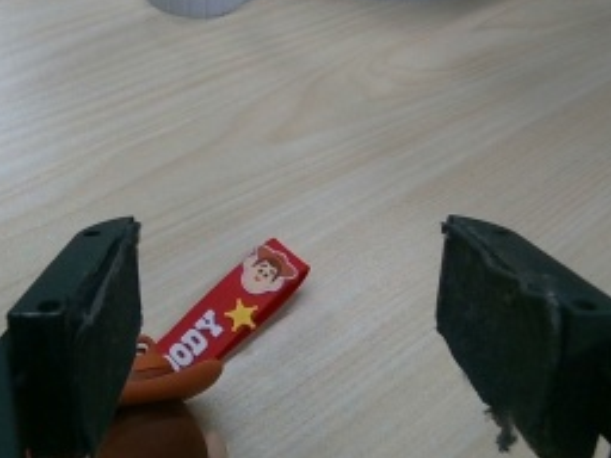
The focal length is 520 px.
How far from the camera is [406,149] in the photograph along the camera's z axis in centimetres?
23.3

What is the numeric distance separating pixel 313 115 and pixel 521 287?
6.80 inches

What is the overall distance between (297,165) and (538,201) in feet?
0.330

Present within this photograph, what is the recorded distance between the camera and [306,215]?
0.201m

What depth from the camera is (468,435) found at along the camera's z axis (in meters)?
0.159

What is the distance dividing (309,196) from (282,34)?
4.57 inches

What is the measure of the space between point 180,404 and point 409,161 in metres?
0.147

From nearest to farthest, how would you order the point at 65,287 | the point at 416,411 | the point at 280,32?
the point at 65,287 < the point at 416,411 < the point at 280,32

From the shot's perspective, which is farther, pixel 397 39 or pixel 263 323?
pixel 397 39

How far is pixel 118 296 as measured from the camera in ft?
0.271

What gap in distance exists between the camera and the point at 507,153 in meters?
0.241

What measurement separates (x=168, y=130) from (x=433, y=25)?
6.85 inches

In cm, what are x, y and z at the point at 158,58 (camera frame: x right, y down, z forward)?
(-7.3, -8.5, 24.9)

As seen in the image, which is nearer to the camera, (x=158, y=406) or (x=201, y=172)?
(x=158, y=406)

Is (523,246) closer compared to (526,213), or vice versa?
(523,246)

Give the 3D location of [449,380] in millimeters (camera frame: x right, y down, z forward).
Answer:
(44, 47, 169)

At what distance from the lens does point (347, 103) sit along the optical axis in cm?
24.7

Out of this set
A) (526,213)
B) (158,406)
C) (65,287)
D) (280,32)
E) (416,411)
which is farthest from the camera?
(280,32)

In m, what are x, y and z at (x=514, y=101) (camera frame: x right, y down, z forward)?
(0.102, -0.063, 0.266)

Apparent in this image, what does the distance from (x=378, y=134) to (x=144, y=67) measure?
11.6 centimetres

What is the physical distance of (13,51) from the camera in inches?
9.36

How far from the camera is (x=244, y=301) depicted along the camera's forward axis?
16.1 cm

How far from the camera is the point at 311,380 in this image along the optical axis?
6.33 inches
